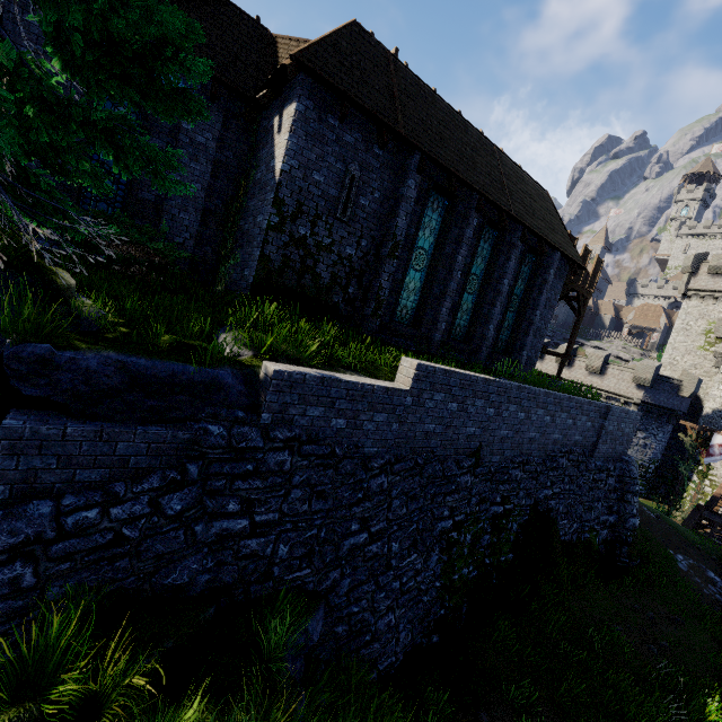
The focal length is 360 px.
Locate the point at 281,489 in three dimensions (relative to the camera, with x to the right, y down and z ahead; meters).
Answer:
(-1.35, 2.18, 6.14)

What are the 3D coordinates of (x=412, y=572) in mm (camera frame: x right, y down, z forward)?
(1170, 4820, 8227)

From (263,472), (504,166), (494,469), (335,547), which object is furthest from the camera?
(504,166)

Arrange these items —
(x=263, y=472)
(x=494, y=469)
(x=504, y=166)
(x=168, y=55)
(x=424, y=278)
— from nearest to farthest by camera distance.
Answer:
(x=168, y=55) < (x=263, y=472) < (x=494, y=469) < (x=424, y=278) < (x=504, y=166)

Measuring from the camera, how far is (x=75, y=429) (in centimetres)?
447

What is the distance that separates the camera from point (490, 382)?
8977 mm

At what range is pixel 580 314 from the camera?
77.3 ft

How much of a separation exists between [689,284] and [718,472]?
18.1 metres

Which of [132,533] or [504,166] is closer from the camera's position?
[132,533]

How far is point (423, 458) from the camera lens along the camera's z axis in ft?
27.1

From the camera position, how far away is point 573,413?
11.9 meters

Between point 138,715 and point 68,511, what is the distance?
236cm

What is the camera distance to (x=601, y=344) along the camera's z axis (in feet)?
227

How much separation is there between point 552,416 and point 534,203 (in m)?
10.2

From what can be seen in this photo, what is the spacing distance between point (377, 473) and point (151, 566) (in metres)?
4.10

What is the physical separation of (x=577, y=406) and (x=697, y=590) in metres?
10.9

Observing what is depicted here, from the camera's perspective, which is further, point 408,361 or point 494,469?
point 494,469

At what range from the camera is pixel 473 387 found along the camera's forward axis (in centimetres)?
865

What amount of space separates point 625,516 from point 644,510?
7.11m

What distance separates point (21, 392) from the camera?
14.2 feet

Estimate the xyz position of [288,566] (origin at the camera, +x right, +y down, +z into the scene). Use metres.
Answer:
(-1.28, 3.61, 6.33)

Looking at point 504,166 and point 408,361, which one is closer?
point 408,361

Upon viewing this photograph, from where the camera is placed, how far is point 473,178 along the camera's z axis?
1274 centimetres
